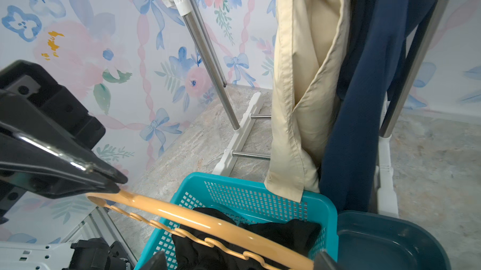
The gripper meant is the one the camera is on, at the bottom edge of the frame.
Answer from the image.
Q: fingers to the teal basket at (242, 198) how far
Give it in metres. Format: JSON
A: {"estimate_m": 0.339}
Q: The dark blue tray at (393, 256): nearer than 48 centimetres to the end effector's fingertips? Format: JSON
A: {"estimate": true}
